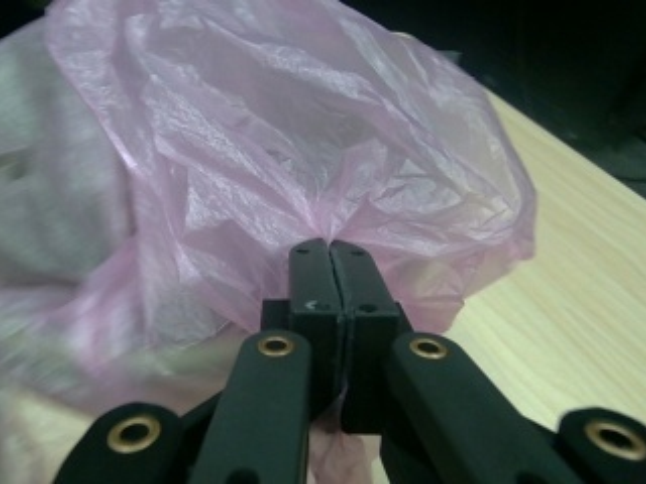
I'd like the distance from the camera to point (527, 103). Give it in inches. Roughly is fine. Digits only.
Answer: 65
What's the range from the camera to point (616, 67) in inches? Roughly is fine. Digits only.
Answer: 55
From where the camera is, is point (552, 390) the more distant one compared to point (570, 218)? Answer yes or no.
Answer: no
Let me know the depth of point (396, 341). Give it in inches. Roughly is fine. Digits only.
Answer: 3
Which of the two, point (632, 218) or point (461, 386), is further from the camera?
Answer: point (632, 218)
